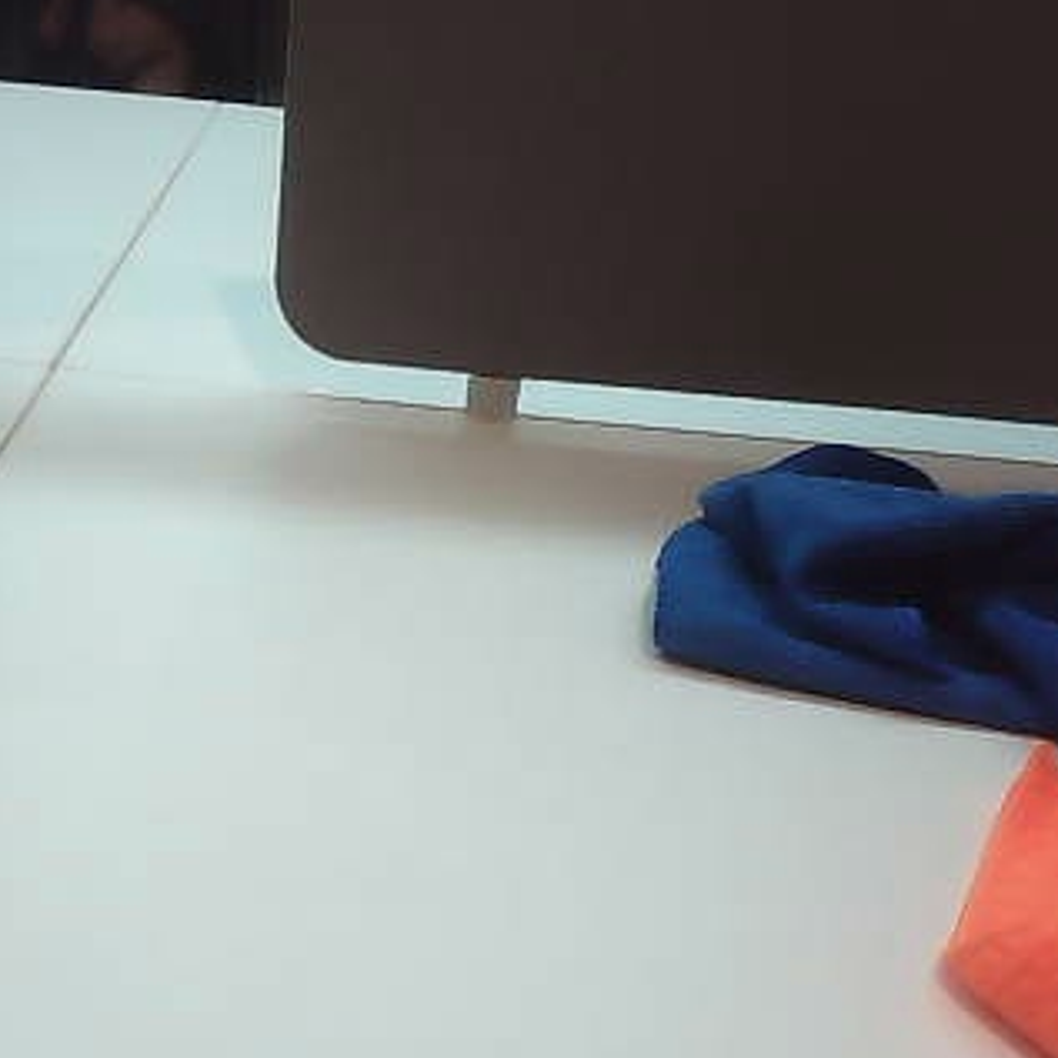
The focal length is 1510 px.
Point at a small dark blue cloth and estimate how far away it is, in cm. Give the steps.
Location: (1036, 615)
Edge pixels: (973, 718), (1041, 495)
Size in the image = sqrt((1041 - 973)**2 + (718 - 495)**2) = 233 px
Actual size ~ 7.7 cm
Distance = focal length * actual size / size in the image = 1510 * 7.7 / 233 = 49.9 cm
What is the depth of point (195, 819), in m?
0.396
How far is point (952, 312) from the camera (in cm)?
64.8
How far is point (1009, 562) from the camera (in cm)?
49.1
